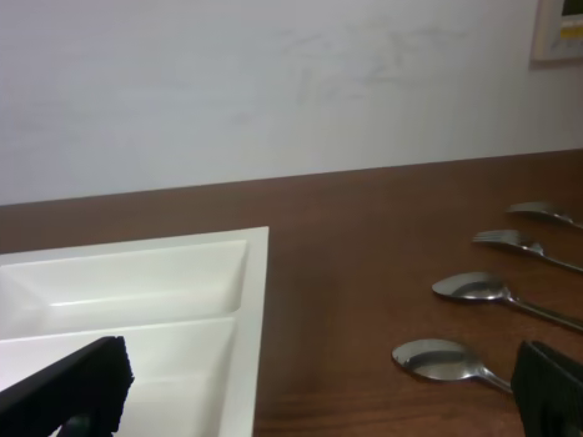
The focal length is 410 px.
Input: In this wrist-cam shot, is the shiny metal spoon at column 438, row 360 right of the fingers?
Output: yep
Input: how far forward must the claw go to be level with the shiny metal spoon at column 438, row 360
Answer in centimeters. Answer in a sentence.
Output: In the gripper's forward direction, the gap from the tips to the shiny metal spoon at column 438, row 360 measures 16.0 centimeters.
